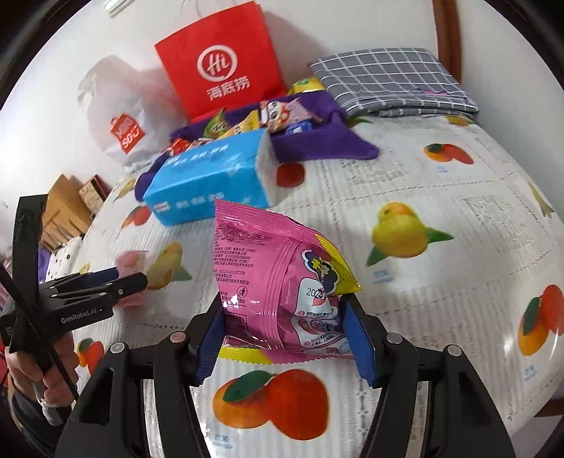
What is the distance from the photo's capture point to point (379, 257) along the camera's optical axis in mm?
163

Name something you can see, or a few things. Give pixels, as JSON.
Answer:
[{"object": "pale packet", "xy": [130, 260]}]

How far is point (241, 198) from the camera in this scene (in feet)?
0.722

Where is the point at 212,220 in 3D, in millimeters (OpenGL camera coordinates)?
(-86, 23, -242)

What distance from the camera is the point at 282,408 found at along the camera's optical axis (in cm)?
11.2

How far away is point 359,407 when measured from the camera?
0.334 ft

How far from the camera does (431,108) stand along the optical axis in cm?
28.4

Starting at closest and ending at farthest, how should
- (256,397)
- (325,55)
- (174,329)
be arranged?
(256,397)
(174,329)
(325,55)

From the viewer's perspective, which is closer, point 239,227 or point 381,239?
point 239,227

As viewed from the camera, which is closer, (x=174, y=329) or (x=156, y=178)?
(x=174, y=329)

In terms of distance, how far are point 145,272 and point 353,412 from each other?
0.252 m

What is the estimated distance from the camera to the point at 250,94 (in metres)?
0.381

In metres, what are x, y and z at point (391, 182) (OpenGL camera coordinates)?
(0.113, 0.062, -0.210)

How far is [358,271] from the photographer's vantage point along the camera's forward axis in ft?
0.526

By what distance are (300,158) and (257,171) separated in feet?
0.310

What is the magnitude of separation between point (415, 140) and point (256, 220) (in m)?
0.273

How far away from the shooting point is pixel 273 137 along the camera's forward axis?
0.257m

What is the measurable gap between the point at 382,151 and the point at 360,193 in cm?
9.1
